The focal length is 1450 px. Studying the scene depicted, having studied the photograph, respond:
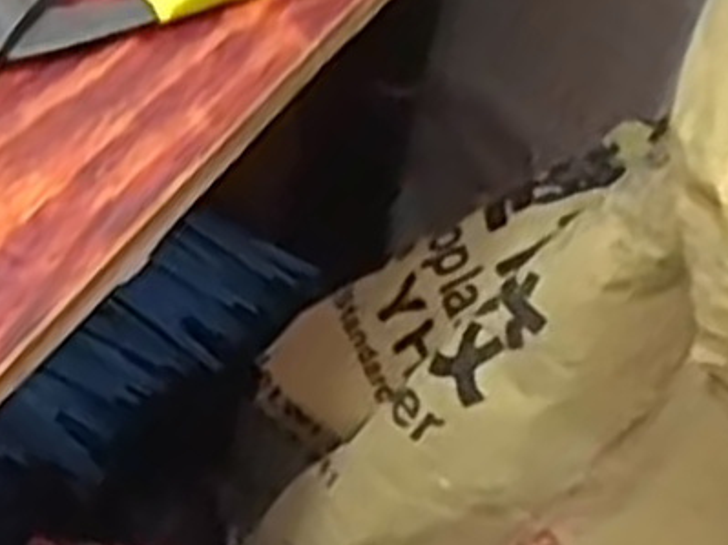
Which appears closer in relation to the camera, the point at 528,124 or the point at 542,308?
the point at 542,308

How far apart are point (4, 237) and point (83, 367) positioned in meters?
0.61

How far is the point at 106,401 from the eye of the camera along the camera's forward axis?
3.286ft

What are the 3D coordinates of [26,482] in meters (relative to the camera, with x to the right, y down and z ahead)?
(-0.235, 0.147, 0.993)

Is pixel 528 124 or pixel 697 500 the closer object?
pixel 697 500

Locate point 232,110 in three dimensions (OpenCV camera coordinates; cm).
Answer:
(-4.2, -5.2, 46.2)

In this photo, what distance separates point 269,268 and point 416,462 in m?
0.31

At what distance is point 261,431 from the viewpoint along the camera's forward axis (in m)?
1.08

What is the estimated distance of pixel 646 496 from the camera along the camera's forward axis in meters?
0.84

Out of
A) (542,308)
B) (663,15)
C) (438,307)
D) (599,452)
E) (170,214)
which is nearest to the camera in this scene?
(170,214)

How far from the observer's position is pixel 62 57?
458 millimetres

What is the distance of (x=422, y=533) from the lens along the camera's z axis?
83.9 centimetres

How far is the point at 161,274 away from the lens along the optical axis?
104.3cm

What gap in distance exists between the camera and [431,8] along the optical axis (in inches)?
46.90

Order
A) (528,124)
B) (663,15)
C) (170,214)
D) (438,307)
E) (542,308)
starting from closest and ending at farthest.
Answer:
(170,214)
(542,308)
(438,307)
(663,15)
(528,124)

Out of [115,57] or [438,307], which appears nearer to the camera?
[115,57]

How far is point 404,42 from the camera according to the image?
3.958 feet

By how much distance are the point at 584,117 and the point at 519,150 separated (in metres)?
0.07

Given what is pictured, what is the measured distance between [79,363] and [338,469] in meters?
0.27

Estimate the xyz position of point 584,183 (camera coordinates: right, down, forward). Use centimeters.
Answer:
(13.7, -5.6, 91.5)

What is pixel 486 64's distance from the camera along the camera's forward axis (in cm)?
120.5

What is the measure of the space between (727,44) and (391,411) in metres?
0.30

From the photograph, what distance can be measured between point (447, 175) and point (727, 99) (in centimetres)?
67.5
